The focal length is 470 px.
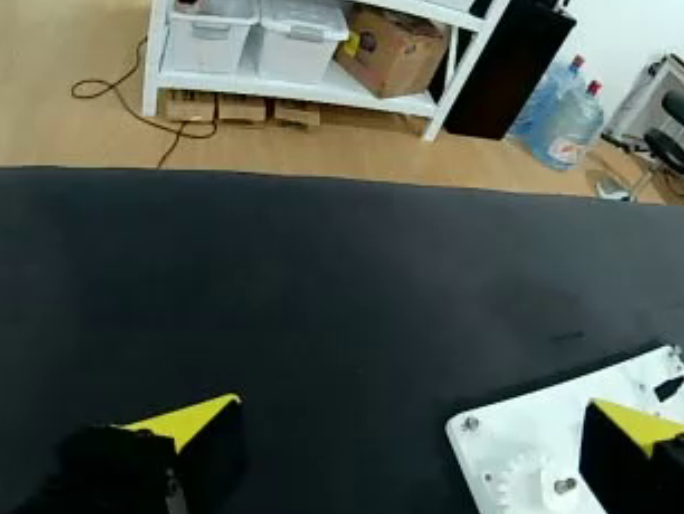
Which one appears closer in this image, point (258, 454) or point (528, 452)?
point (258, 454)

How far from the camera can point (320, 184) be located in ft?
1.322

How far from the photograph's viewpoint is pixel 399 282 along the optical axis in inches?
14.18

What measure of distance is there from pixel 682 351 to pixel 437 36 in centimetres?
141.7

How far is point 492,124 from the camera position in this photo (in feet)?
6.225

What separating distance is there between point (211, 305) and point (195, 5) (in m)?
1.230

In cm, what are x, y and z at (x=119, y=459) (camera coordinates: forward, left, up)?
(7.1, 4.0, -3.5)

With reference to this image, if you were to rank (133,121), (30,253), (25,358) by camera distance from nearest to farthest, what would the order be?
(25,358) < (30,253) < (133,121)

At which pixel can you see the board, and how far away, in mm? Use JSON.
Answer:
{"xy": [515, 457], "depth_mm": 279}

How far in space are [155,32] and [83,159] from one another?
43.4cm

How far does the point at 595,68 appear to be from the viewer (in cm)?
210.3

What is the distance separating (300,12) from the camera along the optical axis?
1.396 meters

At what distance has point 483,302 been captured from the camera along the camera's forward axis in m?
0.373

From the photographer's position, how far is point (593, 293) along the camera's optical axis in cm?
43.2

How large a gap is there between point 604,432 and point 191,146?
1.445m

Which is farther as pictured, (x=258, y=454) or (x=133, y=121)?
(x=133, y=121)

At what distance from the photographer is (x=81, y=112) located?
51.61 inches

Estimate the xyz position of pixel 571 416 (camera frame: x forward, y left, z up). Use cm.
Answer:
(31.7, -17.2, -12.6)
